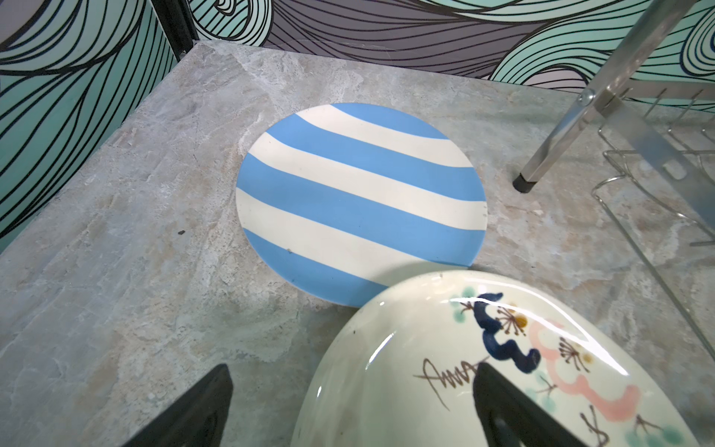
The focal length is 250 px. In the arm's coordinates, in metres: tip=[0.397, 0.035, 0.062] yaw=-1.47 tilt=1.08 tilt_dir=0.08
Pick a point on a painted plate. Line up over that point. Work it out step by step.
Painted plate: pixel (391, 385)
Where the gripper would land: (346, 385)
Gap right in the image ~ 0.024 m
Gap up in the image ~ 0.002 m
Image right, in the arm's axes = (cos(yaw), sin(yaw)) = (cos(-1.47), sin(-1.47)) = (0.101, -0.995)
Image up, in the arm's axes = (-sin(yaw), cos(yaw)) = (0.995, 0.101)
Move = gap right * image right + gap up * image up = 0.024 * (0.101, -0.995) + 0.002 * (0.995, 0.101) = (0.004, -0.024) m
New position = tip + move = (0.397, 0.035) + (0.004, -0.024) = (0.401, 0.011) m
Length of the move = sqrt(0.004**2 + (-0.024)**2) = 0.024 m
Already lined up (within 0.02 m)? 0.024 >= 0.02, so no
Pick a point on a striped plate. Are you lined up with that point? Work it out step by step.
Striped plate: pixel (361, 203)
Where the gripper would land: (346, 385)
Gap right in the image ~ 0.011 m
Gap up in the image ~ 0.120 m
Image right, in the arm's axes = (cos(yaw), sin(yaw)) = (cos(-1.47), sin(-1.47)) = (0.101, -0.995)
Image up, in the arm's axes = (-sin(yaw), cos(yaw)) = (0.995, 0.101)
Move = gap right * image right + gap up * image up = 0.011 * (0.101, -0.995) + 0.120 * (0.995, 0.101) = (0.121, 0.001) m
New position = tip + move = (0.397, 0.035) + (0.121, 0.001) = (0.518, 0.036) m
Length of the move = sqrt(0.121**2 + 0.001**2) = 0.121 m
Lined up (within 0.02 m)? 0.121 >= 0.02, so no
